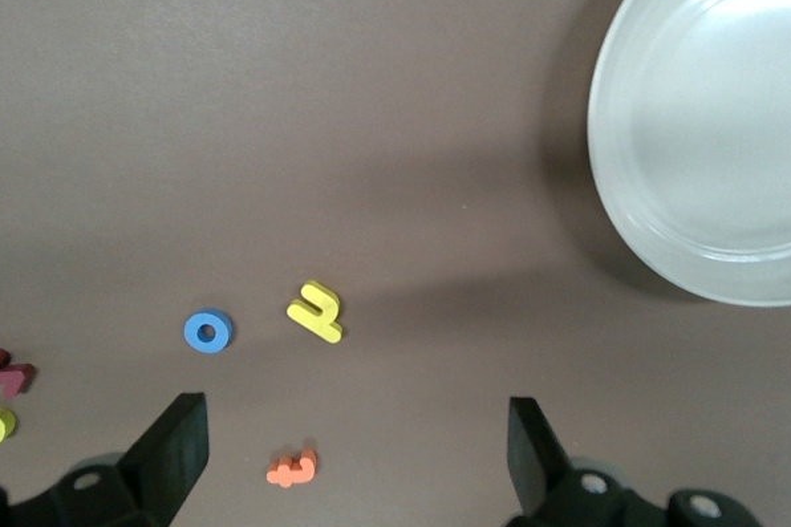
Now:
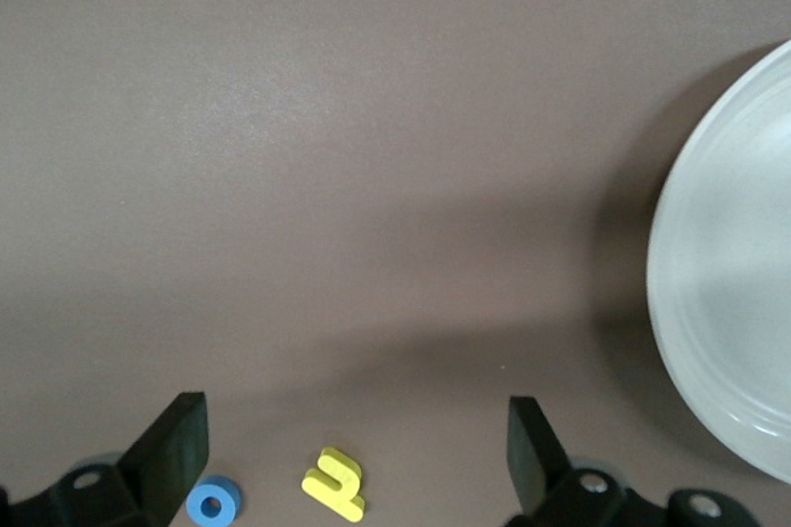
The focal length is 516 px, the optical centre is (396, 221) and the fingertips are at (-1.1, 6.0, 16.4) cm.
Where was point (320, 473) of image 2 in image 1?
[304, 301]
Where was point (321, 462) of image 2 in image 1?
[304, 291]
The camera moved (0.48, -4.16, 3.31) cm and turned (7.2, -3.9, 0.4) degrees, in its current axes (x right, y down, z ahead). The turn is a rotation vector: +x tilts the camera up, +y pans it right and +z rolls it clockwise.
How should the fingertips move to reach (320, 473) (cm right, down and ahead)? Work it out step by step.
Same point in image 1: (304, 301)
Lens distortion: small
Without the rotation = (304, 301) rotated by (-7.2, 3.9, -0.4) degrees = (339, 369)
Shift in y = 369 − 473 = -104 px
Pixels from centre = 369 − 221 = 148 px
Depth = (focal length × move down − pixels from centre × move ahead) / shift = (516 × (-4.16) − 148 × 3.31) / (-104) = (-2146.56 − 489.88) / (-104) = -2636.44 / (-104) = 25.4 cm
Right of the camera ≈ -3.7 cm
Down from the camera ≈ 12.6 cm
Offset = (right, down, depth) − fingertips = (-3.7, 12.6, 25.4) − (-1.1, 6.0, 16.4) = (-2.6, 6.6, 9.0) cm
If I closed now, would that point be between the fingertips? no
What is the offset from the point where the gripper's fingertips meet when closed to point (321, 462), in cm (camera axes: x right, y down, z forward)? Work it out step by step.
Same point in image 1: (304, 291)
Lens distortion: small
Without the rotation = (304, 291) rotated by (-7.2, 3.9, -0.4) degrees = (339, 358)
Shift in y = 358 − 462 = -104 px
Pixels from centre = 358 − 221 = 137 px
Depth = (focal length × move down − pixels from centre × move ahead) / shift = (516 × (-4.16) − 137 × 3.31) / (-104) = (-2146.56 − 453.47) / (-104) = -2600.03 / (-104) = 25.0 cm
Right of the camera = (x − centre x) × depth / focal length = (321 − 396) × 25.0 / 516 = -3.6 cm
Down from the camera = (y − centre y) × depth / focal length = (462 − 221) × 25.0 / 516 = 11.7 cm
Offset = (right, down, depth) − fingertips = (-3.6, 11.7, 25.0) − (-1.1, 6.0, 16.4) = (-2.5, 5.7, 8.6) cm
If I closed now, would that point be between the fingertips? no
